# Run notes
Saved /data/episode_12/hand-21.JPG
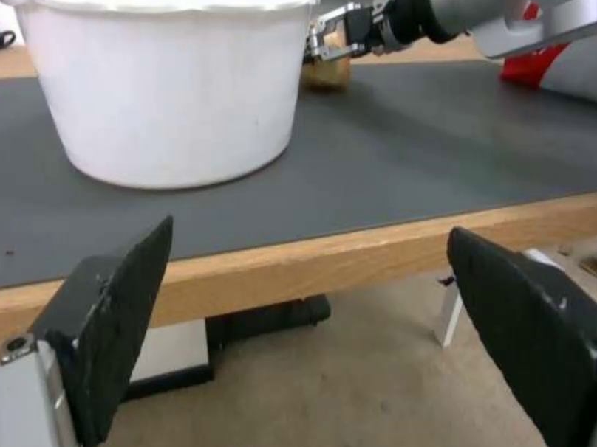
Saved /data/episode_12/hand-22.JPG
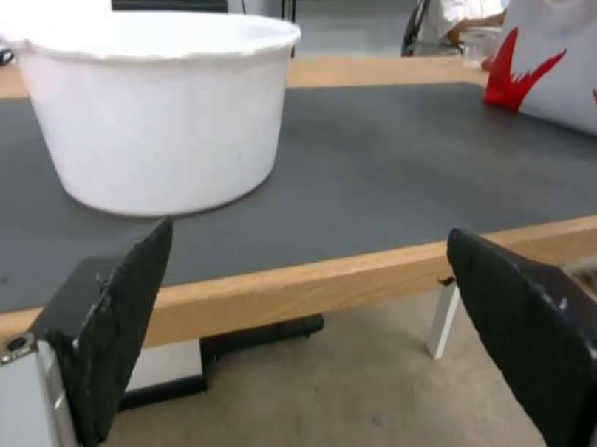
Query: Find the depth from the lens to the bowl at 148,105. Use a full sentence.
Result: Relative to the camera, the bowl at 148,105 sits at a depth of 227 mm.
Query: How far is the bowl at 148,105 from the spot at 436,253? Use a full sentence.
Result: The spot at 436,253 lies at a distance from the bowl at 148,105 of about 218 mm.
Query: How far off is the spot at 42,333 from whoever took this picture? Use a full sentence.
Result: The camera sees the spot at 42,333 at a depth of 77 mm.
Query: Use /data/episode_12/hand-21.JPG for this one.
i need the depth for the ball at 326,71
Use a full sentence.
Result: The ball at 326,71 sits 457 mm from the camera.
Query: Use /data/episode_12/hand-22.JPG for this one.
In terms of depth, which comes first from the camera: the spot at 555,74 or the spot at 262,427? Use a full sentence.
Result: The spot at 555,74 and the spot at 262,427 differ in depth, and the closer of them is the spot at 555,74.
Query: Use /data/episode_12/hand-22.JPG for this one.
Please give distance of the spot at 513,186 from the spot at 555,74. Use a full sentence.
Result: The Euclidean distance from the spot at 513,186 to the spot at 555,74 measures 186 mm.
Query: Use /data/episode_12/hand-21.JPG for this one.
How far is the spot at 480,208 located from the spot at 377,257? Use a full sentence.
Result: From the spot at 480,208 to the spot at 377,257 it is 92 mm.
